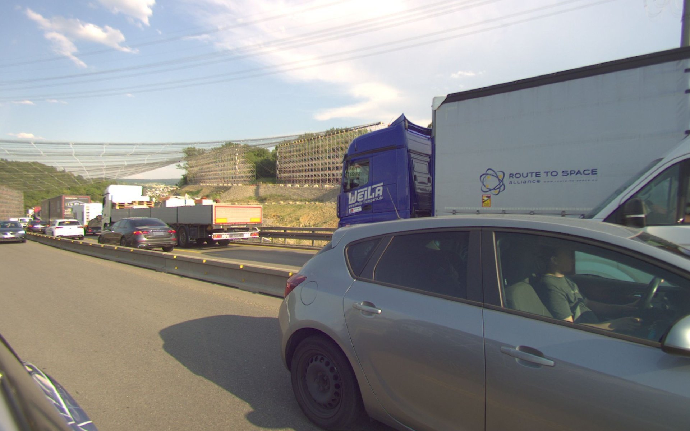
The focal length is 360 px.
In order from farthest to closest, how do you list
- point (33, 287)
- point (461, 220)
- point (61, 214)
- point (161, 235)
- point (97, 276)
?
1. point (61, 214)
2. point (161, 235)
3. point (97, 276)
4. point (33, 287)
5. point (461, 220)

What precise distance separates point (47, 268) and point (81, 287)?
4676 millimetres

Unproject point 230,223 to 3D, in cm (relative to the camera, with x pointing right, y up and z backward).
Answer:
(-482, -40, -1589)

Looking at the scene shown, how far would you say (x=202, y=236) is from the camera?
1662 cm

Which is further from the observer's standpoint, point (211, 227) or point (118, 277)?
point (211, 227)

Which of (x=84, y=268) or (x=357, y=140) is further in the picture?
(x=84, y=268)

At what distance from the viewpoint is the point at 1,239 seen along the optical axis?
2262 centimetres

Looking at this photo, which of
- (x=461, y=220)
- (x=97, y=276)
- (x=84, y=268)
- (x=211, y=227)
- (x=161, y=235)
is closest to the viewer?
(x=461, y=220)

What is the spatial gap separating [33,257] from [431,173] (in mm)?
15524

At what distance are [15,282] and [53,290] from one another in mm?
1961

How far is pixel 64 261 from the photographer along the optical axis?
41.2ft

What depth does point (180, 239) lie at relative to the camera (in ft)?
47.1

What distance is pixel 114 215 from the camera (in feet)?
78.0

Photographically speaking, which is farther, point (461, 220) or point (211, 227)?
point (211, 227)

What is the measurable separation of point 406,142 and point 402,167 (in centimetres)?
58

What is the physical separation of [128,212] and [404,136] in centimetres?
1985

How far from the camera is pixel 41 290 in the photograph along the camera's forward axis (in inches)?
292

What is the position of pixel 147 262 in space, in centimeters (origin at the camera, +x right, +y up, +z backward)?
(-559, -135, -1042)

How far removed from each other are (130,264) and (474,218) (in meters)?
11.0

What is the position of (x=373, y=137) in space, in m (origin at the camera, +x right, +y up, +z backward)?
(0.88, 1.93, -9.32)

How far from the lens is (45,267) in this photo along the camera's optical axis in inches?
432

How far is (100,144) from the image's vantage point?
6771cm

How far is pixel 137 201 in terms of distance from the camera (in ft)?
83.7
